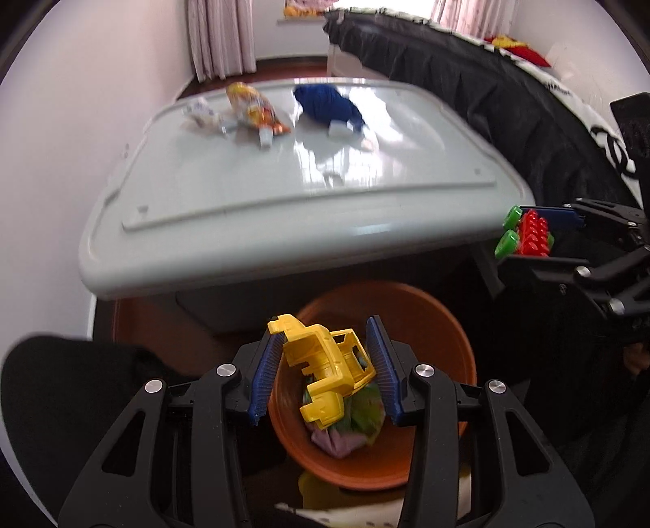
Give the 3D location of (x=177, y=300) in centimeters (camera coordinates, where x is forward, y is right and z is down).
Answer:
(28.5, -19.8, 4.8)

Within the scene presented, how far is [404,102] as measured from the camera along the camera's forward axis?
0.420 m

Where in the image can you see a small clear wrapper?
(199, 114)

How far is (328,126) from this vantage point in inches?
13.20

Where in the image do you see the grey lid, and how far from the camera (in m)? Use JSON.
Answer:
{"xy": [244, 195], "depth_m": 0.244}

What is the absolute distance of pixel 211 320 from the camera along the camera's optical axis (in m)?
0.399

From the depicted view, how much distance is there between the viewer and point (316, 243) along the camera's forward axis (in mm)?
214

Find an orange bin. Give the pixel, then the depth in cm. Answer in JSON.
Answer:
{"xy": [443, 325], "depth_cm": 28.5}

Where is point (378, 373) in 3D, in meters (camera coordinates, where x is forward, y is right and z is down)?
(0.091, 0.020, 0.043)

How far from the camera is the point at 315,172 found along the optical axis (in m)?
0.270

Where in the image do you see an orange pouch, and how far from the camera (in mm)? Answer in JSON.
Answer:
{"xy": [254, 110], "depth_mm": 287}

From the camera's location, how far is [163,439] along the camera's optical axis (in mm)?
47

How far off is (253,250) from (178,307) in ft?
0.639

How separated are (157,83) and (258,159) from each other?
117.3cm

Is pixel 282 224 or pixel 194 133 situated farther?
pixel 194 133

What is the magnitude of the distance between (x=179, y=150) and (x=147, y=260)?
20.2 centimetres

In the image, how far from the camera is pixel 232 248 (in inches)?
7.99

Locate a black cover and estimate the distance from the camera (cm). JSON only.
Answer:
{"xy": [508, 106], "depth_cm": 29.6}

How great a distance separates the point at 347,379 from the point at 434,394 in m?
0.029

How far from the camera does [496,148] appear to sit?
1.197 ft

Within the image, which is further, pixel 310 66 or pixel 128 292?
pixel 310 66

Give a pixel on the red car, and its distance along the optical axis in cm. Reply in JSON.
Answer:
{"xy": [532, 238], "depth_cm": 10.4}

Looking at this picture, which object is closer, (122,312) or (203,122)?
(203,122)
